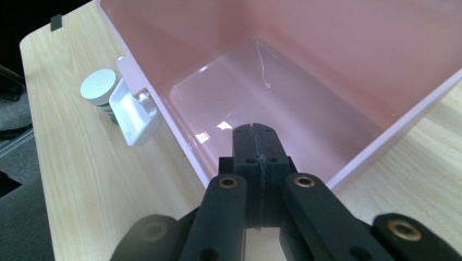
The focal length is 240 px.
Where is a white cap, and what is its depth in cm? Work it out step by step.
Location: (98, 84)
Endpoints: (90, 103), (105, 69)
Span in the image = √((105 − 90)² + (103 − 69)²) = 37 px
Physical span ≈ 4.0 cm
Distance = focal length × physical span ÷ span in the image = 240 × 4.0 ÷ 37 = 25.9 cm
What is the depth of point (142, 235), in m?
0.055
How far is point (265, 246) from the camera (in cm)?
19.3
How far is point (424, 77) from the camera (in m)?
0.172
